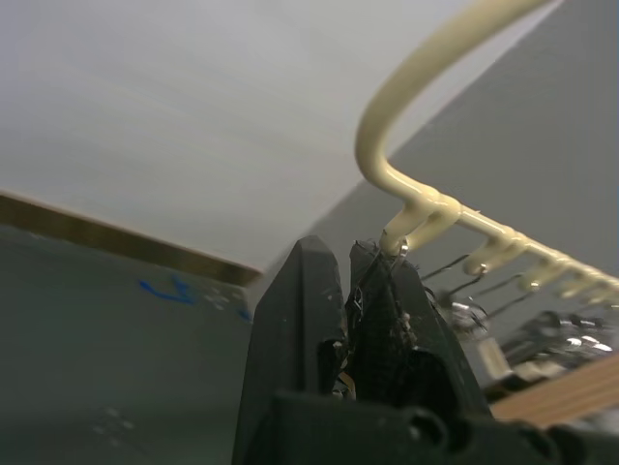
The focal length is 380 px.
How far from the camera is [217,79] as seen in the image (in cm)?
63.2

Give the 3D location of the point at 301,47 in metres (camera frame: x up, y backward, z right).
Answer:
(0.301, -0.624, -0.014)

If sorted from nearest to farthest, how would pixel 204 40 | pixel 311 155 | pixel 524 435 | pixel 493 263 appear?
pixel 524 435 < pixel 493 263 < pixel 204 40 < pixel 311 155

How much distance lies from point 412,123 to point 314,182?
24.7 centimetres

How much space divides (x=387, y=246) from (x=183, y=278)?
0.947m

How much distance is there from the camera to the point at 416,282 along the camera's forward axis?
0.078m

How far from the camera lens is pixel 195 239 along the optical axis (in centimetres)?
91.2

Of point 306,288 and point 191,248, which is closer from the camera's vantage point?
point 306,288

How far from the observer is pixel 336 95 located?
0.713 m

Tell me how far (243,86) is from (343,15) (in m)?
0.199

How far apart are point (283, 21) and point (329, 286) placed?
0.610 m

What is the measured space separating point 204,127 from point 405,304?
68.7cm

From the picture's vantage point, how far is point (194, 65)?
603 mm

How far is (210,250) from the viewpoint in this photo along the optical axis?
0.953m

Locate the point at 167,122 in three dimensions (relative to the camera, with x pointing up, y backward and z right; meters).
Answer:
(0.190, -0.667, -0.249)

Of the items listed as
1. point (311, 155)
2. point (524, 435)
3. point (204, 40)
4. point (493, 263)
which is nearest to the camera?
point (524, 435)

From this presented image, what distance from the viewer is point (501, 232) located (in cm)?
10.4

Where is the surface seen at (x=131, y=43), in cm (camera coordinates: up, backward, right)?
(27.6, -55.6, -26.3)

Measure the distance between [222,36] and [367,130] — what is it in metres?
0.590

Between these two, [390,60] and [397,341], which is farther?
[390,60]

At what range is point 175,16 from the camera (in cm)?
54.1

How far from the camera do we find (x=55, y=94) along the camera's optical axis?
0.586m

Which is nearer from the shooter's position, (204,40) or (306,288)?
(306,288)
